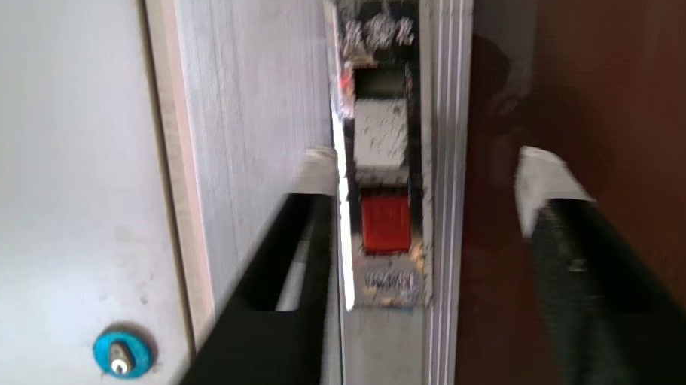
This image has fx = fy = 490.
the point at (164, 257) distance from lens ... 40.7 centimeters.
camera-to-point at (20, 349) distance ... 45.0 centimeters.
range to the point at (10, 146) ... 38.8 centimeters.
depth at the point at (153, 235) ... 40.1 centimeters.
